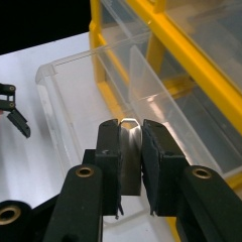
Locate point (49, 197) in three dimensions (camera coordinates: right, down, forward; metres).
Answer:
(-0.099, 0.106, 0.298)

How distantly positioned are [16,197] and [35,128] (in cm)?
11.1

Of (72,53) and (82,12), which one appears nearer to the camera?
(72,53)

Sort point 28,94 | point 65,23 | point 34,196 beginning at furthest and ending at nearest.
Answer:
point 65,23 > point 28,94 > point 34,196

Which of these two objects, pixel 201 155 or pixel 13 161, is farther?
pixel 13 161

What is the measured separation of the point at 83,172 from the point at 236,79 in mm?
102

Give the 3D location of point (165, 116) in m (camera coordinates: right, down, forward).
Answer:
(0.033, -0.003, 0.163)

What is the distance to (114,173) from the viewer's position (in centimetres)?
7.2

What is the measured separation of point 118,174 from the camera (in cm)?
7.3

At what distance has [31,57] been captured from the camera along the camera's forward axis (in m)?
0.445

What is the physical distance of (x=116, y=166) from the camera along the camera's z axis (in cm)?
7.2

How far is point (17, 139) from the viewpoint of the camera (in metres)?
0.342

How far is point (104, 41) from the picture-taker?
0.301 meters

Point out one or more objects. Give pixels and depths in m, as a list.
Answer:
- yellow organizer (217,95): 0.131 m

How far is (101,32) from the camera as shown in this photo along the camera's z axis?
0.994 ft

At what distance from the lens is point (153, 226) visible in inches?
11.27

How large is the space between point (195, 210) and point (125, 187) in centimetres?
3.3
